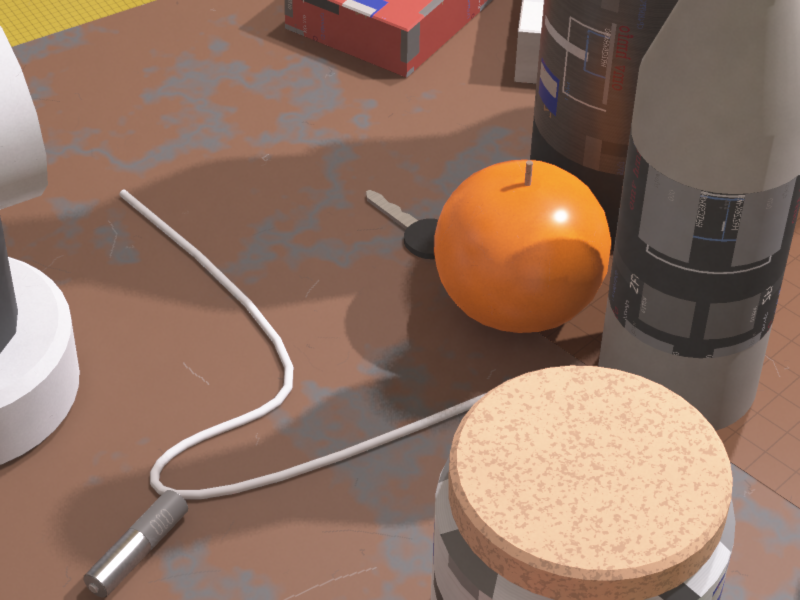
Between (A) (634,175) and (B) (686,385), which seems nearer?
(A) (634,175)

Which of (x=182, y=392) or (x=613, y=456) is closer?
(x=613, y=456)

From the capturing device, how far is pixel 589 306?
2.238ft

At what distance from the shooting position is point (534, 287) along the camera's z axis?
2.072 feet

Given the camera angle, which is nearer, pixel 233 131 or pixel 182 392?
pixel 182 392

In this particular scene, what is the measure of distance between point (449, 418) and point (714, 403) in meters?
0.096

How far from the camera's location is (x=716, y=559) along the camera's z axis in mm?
485

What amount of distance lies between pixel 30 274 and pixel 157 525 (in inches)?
4.49

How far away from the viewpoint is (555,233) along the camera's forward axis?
62.9cm

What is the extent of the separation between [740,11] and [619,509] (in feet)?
0.520

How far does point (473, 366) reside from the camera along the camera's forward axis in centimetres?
65.8

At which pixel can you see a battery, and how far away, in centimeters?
(135, 543), 58.1 centimeters

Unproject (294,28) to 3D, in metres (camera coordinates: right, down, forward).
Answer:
(-0.049, -0.127, 0.812)

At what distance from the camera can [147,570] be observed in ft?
1.920

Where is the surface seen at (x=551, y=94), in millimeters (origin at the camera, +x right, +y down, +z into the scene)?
(59, -80, 677)

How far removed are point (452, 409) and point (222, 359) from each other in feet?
0.299

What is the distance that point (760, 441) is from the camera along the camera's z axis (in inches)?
24.88

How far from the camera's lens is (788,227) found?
1.900 ft

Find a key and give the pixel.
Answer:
[414,228]
